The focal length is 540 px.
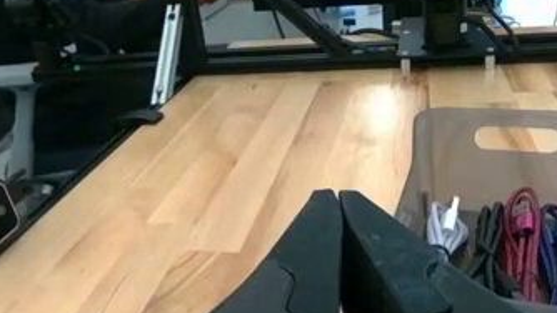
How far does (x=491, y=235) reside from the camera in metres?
0.347

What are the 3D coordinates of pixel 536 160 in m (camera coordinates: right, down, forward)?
(0.184, 0.003, 0.383)

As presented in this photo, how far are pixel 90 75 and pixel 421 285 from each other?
815mm

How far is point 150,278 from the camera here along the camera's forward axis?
1.279 feet

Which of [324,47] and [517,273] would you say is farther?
[324,47]

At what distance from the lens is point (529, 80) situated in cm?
64.0

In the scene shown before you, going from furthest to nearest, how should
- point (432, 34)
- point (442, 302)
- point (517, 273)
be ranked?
point (432, 34) → point (517, 273) → point (442, 302)

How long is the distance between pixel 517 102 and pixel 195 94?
0.411m

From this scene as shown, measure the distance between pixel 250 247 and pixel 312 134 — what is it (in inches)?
7.86

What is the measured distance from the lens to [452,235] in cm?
35.1

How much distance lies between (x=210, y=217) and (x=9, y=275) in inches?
6.14

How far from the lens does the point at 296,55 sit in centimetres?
78.5

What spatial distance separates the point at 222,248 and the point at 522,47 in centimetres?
51.5

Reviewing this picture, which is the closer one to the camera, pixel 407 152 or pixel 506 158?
pixel 506 158

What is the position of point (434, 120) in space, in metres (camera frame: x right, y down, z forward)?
(0.115, -0.027, 0.396)

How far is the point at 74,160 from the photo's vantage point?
635 mm

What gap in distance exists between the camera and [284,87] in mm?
732

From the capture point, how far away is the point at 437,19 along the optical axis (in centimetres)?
69.8

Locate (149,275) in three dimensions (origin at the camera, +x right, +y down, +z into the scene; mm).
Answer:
(-92, 84, 394)

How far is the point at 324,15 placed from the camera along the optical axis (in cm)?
112.6

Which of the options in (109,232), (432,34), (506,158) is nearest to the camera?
(506,158)

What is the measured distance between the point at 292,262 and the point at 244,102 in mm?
629
